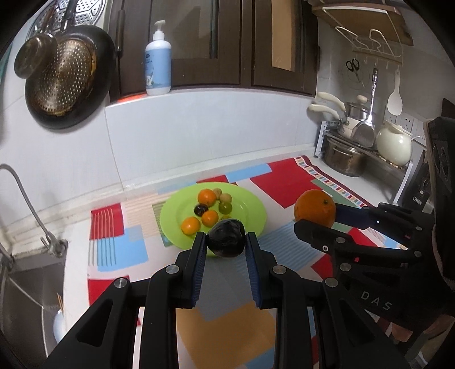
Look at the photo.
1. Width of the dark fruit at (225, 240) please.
1.0 in.
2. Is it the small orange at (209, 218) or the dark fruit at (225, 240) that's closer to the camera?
The dark fruit.
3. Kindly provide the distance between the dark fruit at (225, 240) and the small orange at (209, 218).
8.9 in.
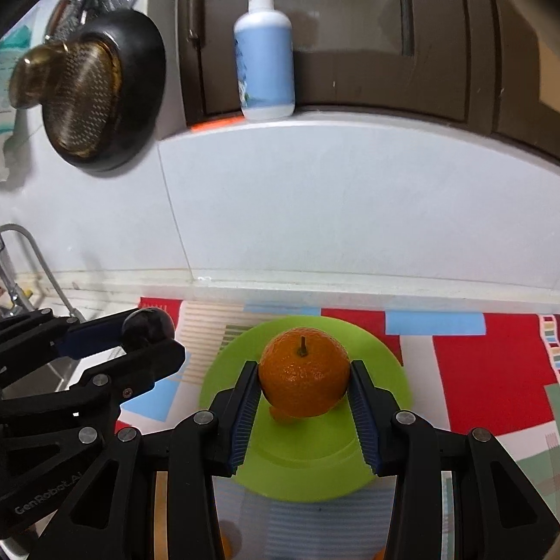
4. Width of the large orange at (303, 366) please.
1.5 in.
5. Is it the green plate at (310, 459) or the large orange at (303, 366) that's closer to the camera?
The large orange.
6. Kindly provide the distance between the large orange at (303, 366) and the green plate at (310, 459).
6.8 in.
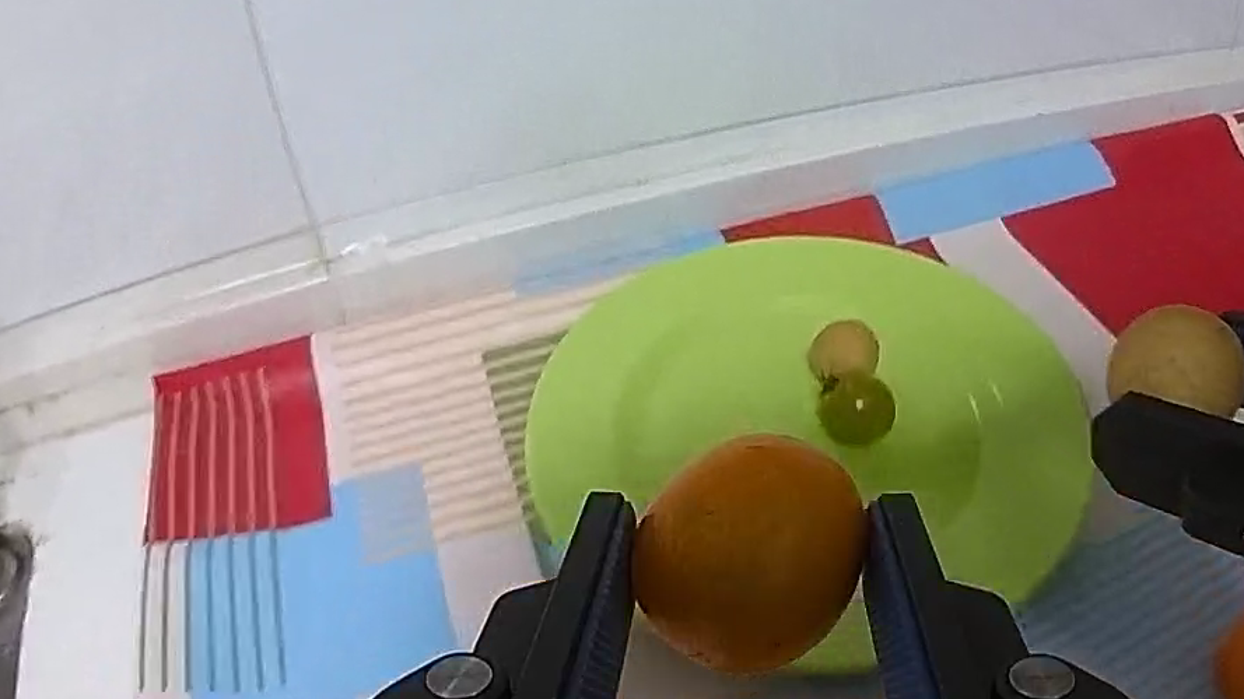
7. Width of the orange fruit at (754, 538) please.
1.2 in.
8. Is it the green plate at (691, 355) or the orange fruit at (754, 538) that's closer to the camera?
The orange fruit.
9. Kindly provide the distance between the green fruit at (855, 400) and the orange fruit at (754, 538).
8.7 in.
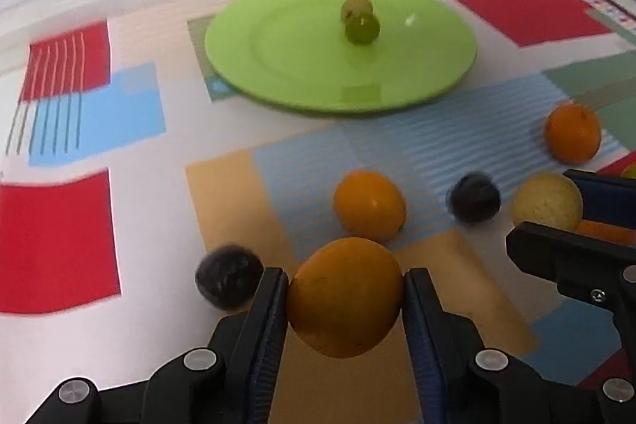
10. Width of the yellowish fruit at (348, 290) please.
1.4 in.
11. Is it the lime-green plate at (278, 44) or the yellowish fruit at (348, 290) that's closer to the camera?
The yellowish fruit.
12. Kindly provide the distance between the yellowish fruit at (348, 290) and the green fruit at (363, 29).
10.8 in.
